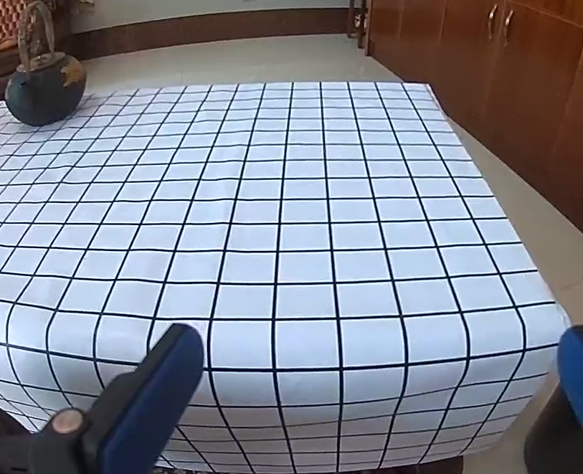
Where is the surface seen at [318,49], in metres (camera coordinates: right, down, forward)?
(0.131, -1.120, 2.458)

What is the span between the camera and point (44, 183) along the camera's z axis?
483mm

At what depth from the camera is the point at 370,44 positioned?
2.293 m

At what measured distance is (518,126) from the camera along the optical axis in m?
1.254

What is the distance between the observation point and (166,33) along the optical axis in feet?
8.322

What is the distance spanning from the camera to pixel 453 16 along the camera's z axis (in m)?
1.465

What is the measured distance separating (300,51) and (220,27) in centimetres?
60.4

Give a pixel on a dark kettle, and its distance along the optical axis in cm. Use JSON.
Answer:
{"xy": [44, 89], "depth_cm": 57.2}

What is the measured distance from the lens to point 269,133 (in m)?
0.554

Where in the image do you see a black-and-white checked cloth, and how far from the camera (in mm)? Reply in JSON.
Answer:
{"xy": [244, 218], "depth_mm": 414}

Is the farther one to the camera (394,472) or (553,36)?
(553,36)

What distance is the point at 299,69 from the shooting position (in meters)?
2.162

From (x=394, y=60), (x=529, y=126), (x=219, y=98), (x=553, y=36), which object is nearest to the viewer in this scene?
(x=219, y=98)

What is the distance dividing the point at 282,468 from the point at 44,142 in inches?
21.33

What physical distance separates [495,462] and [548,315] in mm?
477

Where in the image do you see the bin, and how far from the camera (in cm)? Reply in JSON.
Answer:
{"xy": [560, 462], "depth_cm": 49.8}

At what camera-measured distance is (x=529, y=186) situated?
1261mm

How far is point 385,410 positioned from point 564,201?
1.099 meters

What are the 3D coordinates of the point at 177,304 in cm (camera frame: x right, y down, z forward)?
(-8.9, 5.2, 33.1)
